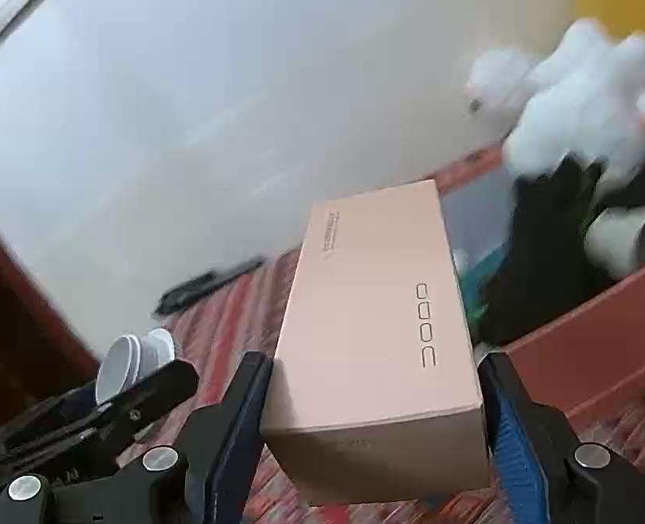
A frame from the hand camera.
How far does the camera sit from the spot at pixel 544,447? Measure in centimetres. around 7.3 centimetres
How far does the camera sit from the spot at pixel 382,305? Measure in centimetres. around 12.6 centimetres
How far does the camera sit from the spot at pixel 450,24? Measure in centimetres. around 87.7 centimetres
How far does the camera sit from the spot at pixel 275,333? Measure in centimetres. around 78.3 centimetres
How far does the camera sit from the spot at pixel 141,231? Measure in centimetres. around 111.6 centimetres
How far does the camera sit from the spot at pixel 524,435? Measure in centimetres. around 7.8 centimetres
